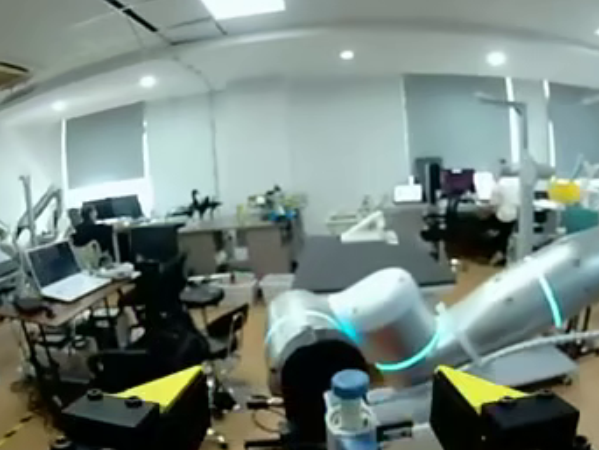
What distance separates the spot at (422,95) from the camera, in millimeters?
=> 4781 mm or so.
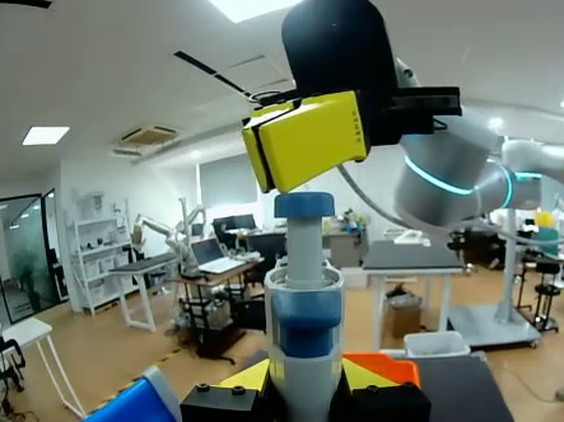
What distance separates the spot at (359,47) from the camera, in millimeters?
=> 144 mm or so.
